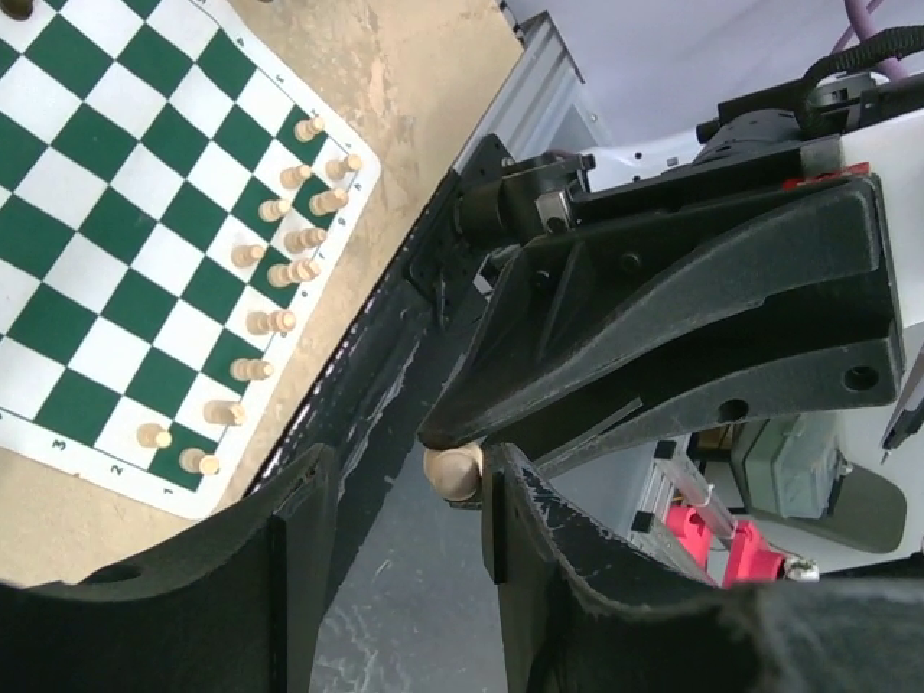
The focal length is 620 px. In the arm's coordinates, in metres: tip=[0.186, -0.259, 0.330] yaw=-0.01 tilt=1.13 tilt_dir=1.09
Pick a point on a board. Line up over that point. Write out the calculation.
Board: at (44, 296)
Where the gripper would land: (73, 431)
Error right in the picture ≈ -0.022 m
Error up in the picture ≈ 0.079 m
Picture right, in the arm's axes = (cos(yaw), sin(yaw)) = (cos(-0.01), sin(-0.01)) = (1.000, -0.010)
Picture up, in the arm's axes = (-sin(yaw), cos(yaw)) = (0.010, 1.000)
Move = error right × picture right + error up × picture up = -0.022 × (1.000, -0.010) + 0.079 × (0.010, 1.000) = (-0.021, 0.079) m
Target = tip + move = (0.186, -0.259) + (-0.021, 0.079) = (0.165, -0.180) m
Distance to move = √((-0.021)² + 0.079²) = 0.082 m
Lined up before moving (within 0.02 m)? 0.082 ≥ 0.02, so no
